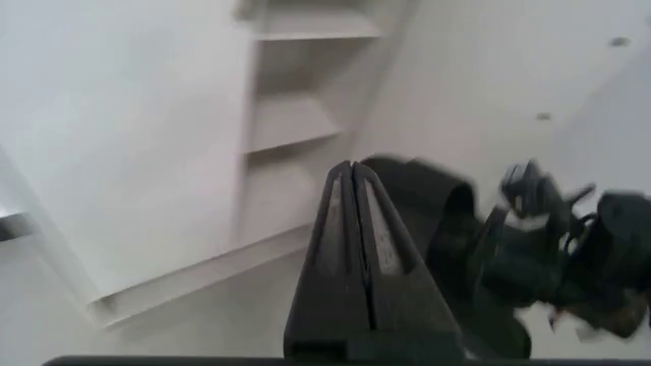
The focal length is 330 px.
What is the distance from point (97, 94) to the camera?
9.04 inches

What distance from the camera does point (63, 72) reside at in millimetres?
211

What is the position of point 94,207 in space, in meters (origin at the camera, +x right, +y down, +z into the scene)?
(-0.196, 0.019, 0.279)

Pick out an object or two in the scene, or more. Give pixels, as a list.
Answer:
- black slippers (437, 212)

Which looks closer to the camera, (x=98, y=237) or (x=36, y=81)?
(x=36, y=81)

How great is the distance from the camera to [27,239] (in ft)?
0.854

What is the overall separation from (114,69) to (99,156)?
0.071 metres

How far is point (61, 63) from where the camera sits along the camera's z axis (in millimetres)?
207

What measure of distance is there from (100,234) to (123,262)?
5.1cm

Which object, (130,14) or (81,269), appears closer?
(130,14)

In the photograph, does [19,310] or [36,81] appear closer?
[36,81]

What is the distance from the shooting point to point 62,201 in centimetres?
25.9

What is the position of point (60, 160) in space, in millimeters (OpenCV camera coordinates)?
(-193, -18, 240)

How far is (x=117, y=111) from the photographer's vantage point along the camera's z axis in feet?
0.804

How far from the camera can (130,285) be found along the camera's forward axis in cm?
36.4

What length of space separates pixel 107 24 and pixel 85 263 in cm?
21.9

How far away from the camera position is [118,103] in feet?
0.795

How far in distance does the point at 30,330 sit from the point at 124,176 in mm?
189
